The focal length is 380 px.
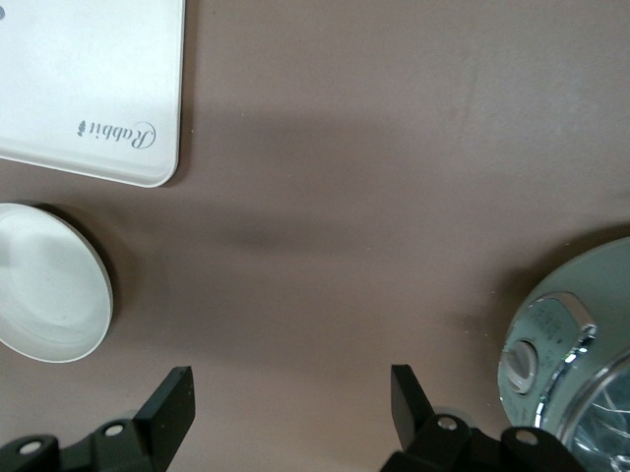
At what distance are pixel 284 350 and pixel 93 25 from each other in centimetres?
37.5

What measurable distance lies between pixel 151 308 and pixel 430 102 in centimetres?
37.0

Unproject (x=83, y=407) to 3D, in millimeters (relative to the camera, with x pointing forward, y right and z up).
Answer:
(513, -319, -232)

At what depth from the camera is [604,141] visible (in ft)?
1.005

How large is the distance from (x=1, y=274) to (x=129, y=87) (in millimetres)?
294

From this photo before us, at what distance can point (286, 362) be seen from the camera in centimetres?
42.8

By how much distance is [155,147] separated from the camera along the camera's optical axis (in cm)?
37.7

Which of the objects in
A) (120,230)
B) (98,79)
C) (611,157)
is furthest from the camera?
(120,230)

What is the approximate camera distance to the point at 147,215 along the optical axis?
0.406m

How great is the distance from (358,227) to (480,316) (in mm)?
148

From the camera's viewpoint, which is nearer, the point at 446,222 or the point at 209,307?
the point at 446,222

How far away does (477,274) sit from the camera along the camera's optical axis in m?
0.358

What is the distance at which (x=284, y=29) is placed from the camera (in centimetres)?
32.6

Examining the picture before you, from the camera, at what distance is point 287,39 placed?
0.328 m

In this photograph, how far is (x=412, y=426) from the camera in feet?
0.379

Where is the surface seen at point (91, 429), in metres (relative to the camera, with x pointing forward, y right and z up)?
(0.523, -0.314, -0.266)

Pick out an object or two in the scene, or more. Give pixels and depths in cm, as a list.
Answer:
- tray (89, 79): 36.9 cm

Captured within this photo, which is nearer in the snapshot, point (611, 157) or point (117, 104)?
point (611, 157)
